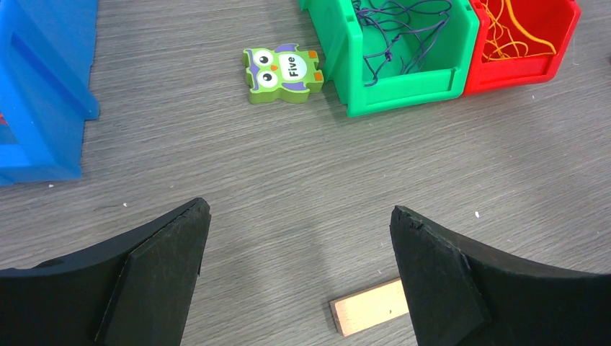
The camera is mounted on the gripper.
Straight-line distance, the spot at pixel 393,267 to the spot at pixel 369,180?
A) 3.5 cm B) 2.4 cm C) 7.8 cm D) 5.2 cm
C)

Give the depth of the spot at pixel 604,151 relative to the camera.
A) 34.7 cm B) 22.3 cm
A)

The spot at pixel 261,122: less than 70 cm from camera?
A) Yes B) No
A)

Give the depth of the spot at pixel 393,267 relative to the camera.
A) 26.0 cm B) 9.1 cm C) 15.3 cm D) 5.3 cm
A)

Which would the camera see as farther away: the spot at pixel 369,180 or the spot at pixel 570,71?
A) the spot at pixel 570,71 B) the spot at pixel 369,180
A)

